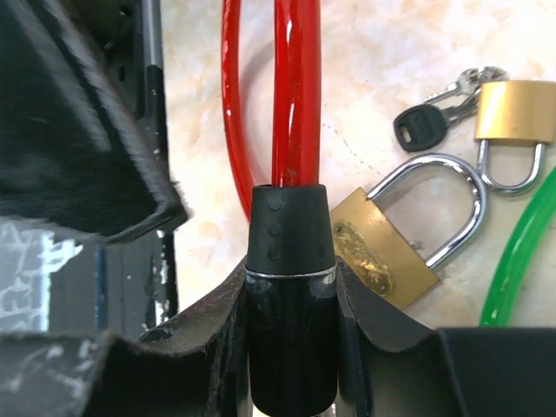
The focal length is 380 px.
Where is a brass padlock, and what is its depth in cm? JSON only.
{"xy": [391, 268], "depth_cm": 19.3}
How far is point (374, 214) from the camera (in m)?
0.202
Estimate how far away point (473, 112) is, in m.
0.208
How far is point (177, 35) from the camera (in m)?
0.317
